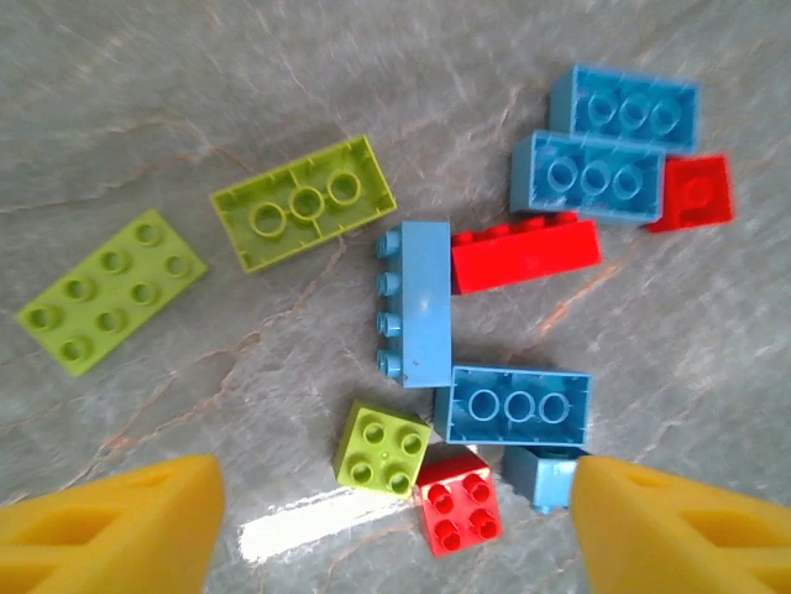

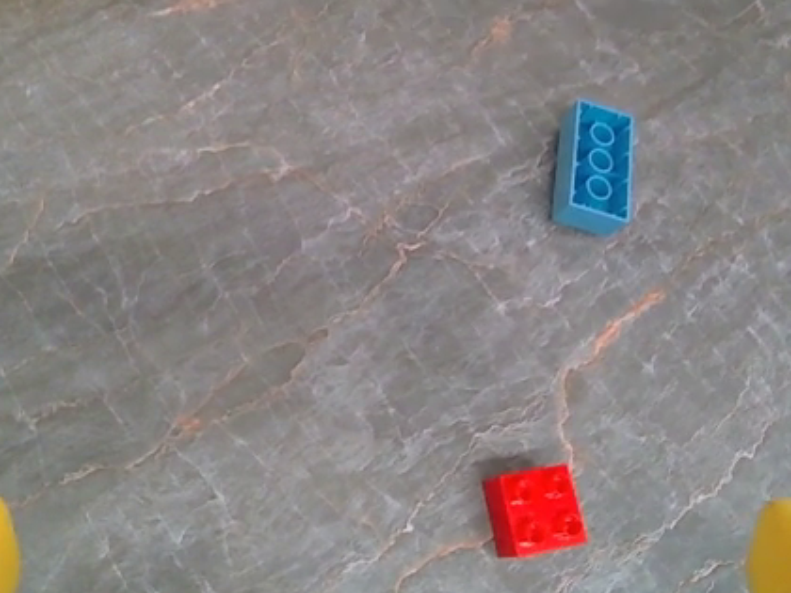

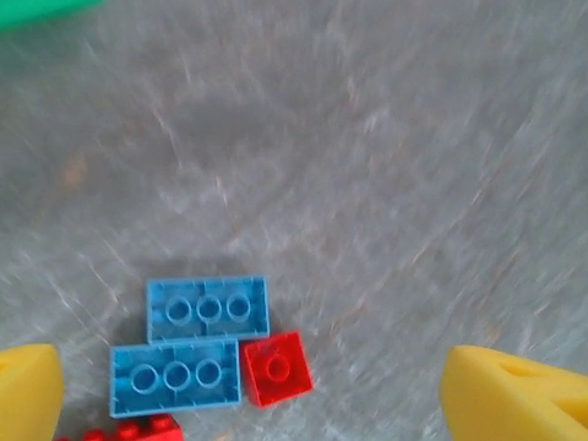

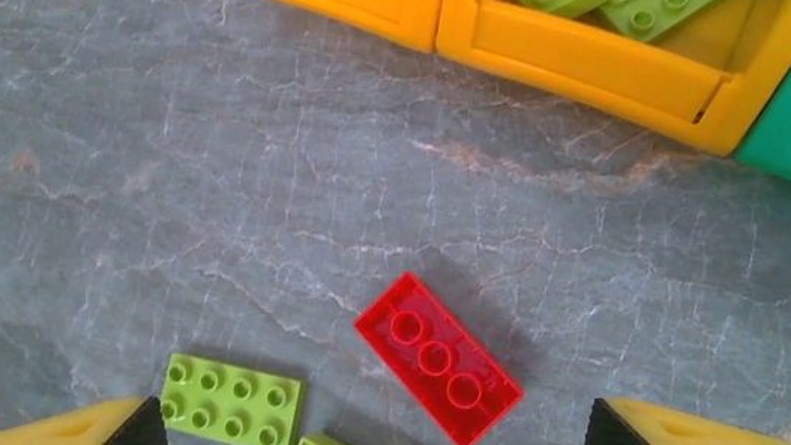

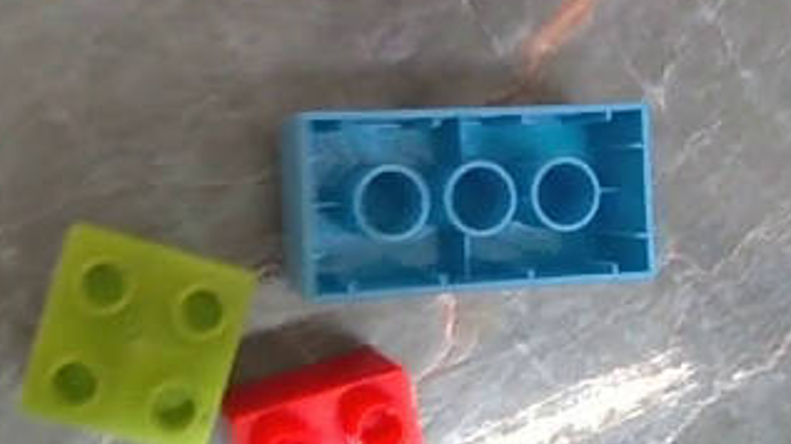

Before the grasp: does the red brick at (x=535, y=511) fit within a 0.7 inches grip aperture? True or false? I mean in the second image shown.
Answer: false
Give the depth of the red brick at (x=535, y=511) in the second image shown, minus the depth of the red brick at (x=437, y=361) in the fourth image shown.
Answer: 2.7 inches
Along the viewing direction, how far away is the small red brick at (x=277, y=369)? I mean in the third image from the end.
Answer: about 10.0 inches
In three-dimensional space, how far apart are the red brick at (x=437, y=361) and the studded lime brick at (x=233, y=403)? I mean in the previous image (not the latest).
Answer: about 3.6 inches
